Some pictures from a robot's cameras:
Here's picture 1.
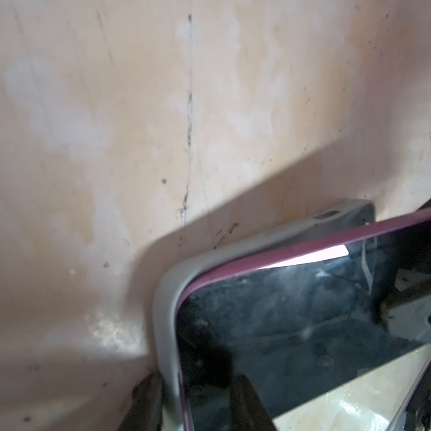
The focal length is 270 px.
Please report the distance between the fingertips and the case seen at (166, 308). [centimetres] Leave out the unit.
3.4

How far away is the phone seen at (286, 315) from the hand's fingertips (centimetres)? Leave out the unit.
4.1

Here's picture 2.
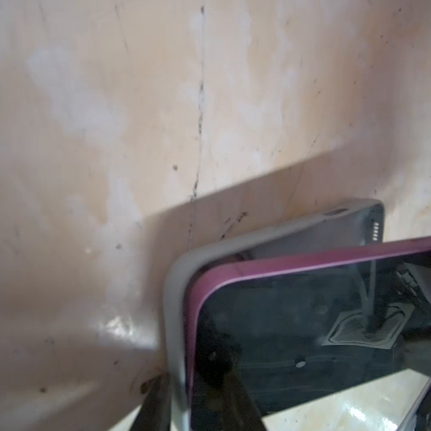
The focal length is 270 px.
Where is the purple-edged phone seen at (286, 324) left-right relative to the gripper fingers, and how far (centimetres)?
right: 3.3

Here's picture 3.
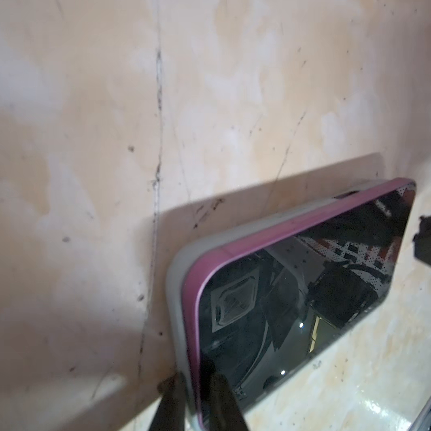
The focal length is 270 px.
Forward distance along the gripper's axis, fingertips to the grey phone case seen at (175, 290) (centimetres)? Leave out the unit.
0.9

